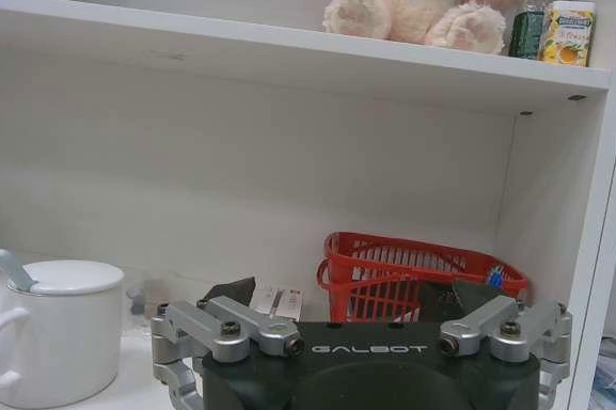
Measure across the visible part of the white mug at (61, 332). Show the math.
True size ~ 11.8 cm
Edge pixels: (61, 261), (61, 406)
Size in the image = 406 - 261 = 145 px
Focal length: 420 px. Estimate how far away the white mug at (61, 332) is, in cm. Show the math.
Distance = focal length * true size / size in the image = 420 * 11.8 / 145 = 34.2 cm
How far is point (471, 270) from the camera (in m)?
0.629
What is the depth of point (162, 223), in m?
0.671
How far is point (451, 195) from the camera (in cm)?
64.3
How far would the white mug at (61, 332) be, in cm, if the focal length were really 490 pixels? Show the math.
Distance = focal length * true size / size in the image = 490 * 11.8 / 145 = 39.9 cm
